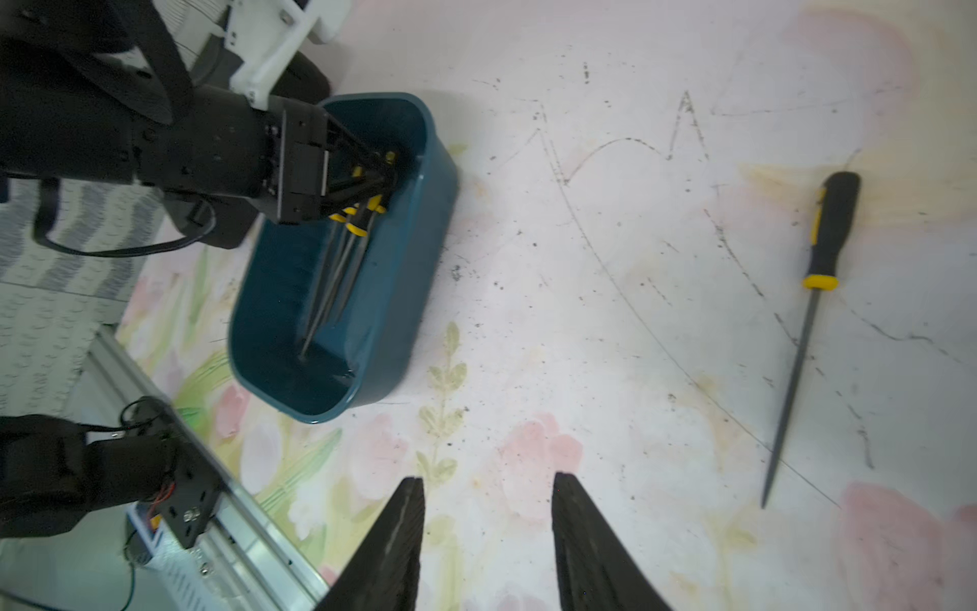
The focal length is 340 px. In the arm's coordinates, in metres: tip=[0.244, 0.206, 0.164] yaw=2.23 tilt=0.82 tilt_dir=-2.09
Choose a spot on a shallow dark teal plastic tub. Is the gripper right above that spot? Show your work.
Shallow dark teal plastic tub: pixel (381, 121)
Spot straight below the gripper: (571, 441)
Error right in the picture ~ -0.144 m
Error up in the picture ~ 0.250 m
Picture right, in the arm's axes = (cos(yaw), sin(yaw)) = (cos(2.23), sin(2.23)) = (-0.612, 0.790)
Picture up, in the arm's axes = (-sin(yaw), cos(yaw)) = (-0.790, -0.612)
Move = error right * picture right + error up * picture up = -0.144 * (-0.612, 0.790) + 0.250 * (-0.790, -0.612) = (-0.109, -0.267) m
Target = tip + move = (0.244, 0.206) + (-0.109, -0.267) = (0.135, -0.061) m
Length of the move = sqrt((-0.109)**2 + (-0.267)**2) = 0.288 m
Lined up (within 0.02 m)? 0.288 >= 0.02, so no
